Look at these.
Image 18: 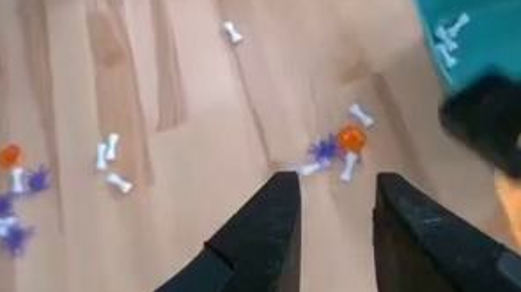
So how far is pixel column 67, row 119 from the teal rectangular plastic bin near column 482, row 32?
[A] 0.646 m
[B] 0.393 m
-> [B] 0.393 m
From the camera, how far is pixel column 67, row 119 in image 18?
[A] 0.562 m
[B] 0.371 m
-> [A] 0.562 m
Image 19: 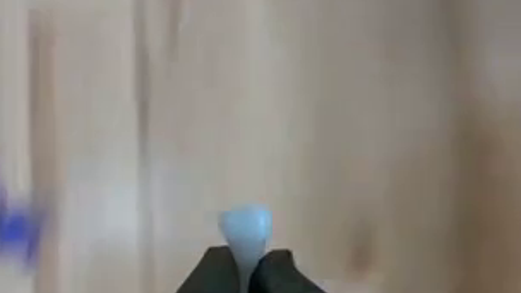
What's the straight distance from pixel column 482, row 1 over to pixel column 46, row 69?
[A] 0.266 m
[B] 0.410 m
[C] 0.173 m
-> [C] 0.173 m
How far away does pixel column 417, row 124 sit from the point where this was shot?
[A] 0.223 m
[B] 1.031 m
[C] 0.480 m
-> [A] 0.223 m
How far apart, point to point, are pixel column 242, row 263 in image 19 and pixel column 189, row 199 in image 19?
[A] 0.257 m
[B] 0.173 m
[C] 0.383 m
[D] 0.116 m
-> [D] 0.116 m
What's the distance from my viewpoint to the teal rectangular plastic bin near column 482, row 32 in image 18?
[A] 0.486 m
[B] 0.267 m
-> [A] 0.486 m
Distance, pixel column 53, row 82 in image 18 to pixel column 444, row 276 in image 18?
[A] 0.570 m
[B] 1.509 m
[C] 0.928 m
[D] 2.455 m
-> [A] 0.570 m
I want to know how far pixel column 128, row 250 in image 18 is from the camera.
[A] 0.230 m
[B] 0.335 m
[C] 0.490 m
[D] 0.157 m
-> [C] 0.490 m
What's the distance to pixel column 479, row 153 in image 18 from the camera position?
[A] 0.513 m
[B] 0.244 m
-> [B] 0.244 m
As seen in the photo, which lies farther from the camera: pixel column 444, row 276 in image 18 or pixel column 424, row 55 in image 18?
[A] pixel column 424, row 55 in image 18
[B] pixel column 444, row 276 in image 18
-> [A] pixel column 424, row 55 in image 18
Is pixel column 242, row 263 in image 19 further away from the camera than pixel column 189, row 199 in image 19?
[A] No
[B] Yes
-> [A] No
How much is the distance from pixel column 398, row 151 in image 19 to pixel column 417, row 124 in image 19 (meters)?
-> 0.013 m
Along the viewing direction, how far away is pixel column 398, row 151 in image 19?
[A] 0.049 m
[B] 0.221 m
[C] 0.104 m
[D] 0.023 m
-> [B] 0.221 m
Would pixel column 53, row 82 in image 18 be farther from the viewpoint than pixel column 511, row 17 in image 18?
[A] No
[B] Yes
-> [B] Yes
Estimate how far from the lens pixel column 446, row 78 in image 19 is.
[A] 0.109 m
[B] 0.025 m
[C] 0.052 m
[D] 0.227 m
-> [D] 0.227 m
